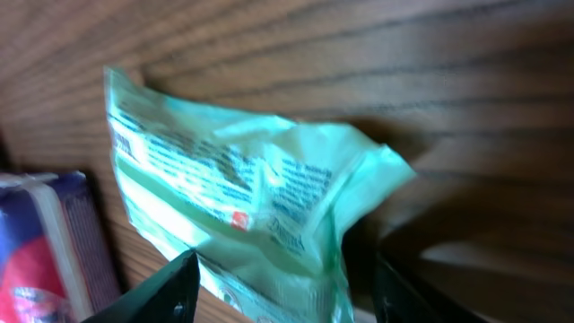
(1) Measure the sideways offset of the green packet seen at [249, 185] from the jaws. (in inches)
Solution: 0.4 in to the left
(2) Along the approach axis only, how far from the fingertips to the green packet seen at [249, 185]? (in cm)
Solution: 1.1 cm
